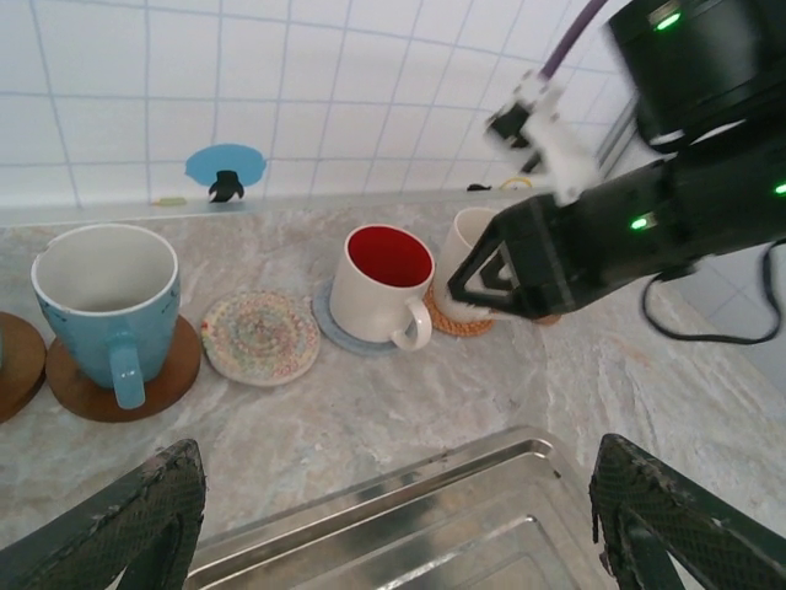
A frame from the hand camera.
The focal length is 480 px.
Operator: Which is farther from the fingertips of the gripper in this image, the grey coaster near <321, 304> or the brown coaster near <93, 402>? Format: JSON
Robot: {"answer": "grey coaster"}
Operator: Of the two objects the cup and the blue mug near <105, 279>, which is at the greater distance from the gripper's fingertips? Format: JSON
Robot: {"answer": "cup"}
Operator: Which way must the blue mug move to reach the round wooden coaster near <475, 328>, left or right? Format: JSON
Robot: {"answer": "right"}
